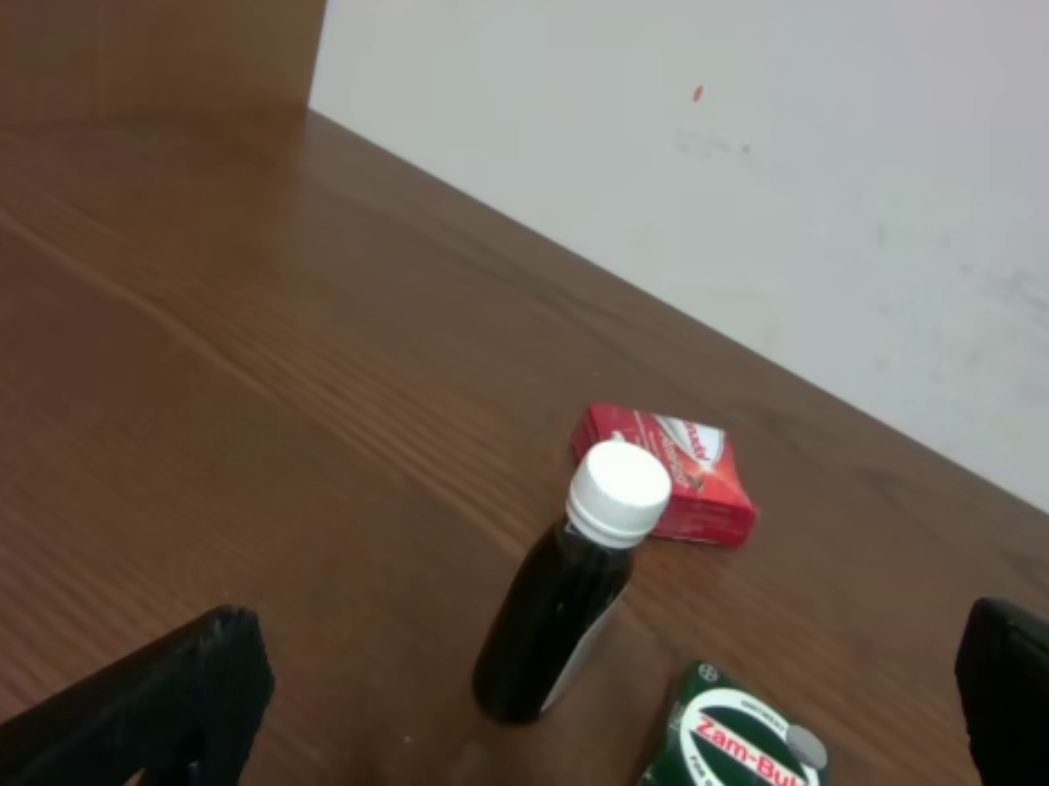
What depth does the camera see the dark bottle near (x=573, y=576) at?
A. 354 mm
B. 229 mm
B
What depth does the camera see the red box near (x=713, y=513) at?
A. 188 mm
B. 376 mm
B
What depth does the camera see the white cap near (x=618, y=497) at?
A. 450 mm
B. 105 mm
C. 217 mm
C
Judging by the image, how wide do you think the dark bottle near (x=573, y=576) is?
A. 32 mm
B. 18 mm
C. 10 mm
A
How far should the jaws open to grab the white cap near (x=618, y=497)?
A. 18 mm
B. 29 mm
B
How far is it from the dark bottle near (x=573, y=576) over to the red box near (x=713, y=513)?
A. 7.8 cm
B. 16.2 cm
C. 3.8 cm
B
